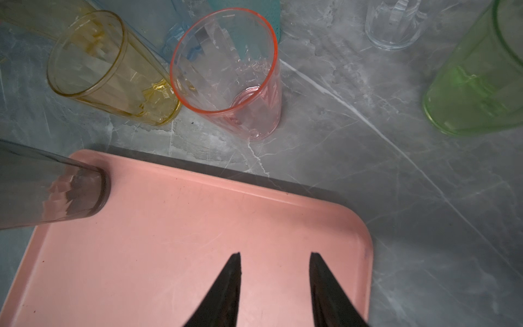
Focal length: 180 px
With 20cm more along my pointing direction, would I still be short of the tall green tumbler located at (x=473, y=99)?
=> No.
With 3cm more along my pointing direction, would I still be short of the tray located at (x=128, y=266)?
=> Yes.
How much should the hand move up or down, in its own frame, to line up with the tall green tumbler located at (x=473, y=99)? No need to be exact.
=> 6cm up.
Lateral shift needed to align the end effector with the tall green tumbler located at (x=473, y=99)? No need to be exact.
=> 14cm right.
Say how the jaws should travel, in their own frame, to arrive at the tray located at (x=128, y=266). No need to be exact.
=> 16cm left, then 11cm down, then 7cm forward.
